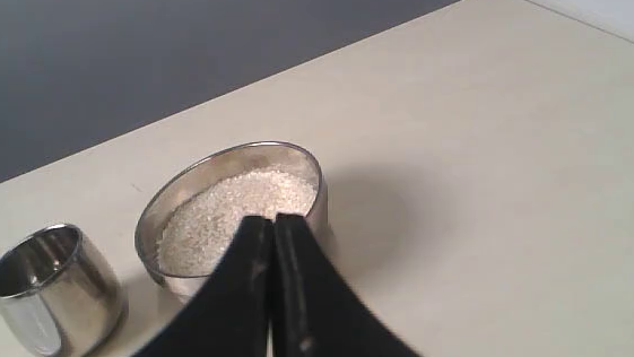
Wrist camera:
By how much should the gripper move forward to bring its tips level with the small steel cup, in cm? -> 19.8
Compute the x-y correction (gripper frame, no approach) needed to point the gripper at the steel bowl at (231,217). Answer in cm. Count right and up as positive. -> [-3.1, -15.2]
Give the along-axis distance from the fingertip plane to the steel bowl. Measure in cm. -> 25.9
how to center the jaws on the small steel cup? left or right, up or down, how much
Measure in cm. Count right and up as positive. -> [-13.8, -16.6]
